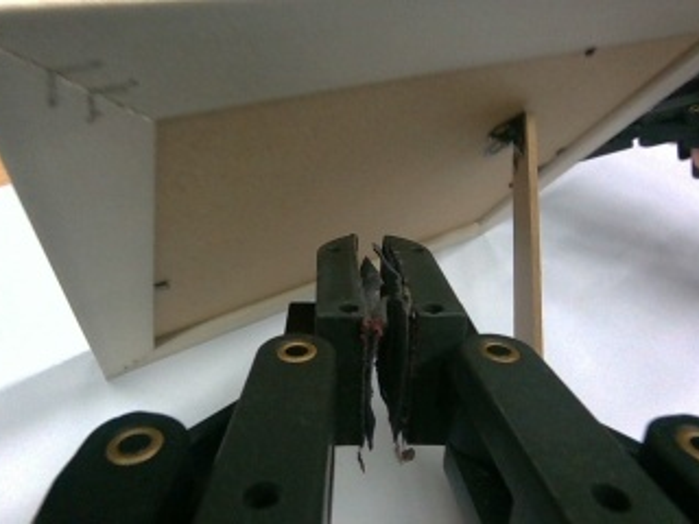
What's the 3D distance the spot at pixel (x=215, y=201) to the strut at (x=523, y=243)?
108 mm
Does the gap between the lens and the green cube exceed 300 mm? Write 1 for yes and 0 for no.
not visible
